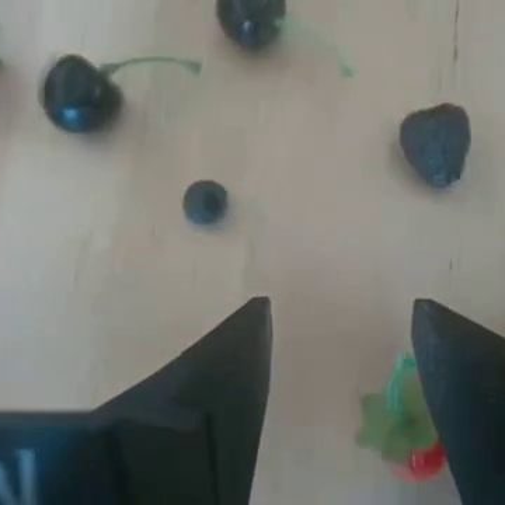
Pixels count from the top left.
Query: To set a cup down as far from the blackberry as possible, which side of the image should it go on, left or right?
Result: left
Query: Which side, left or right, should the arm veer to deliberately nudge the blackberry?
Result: right
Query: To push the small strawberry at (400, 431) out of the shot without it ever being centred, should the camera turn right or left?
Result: left
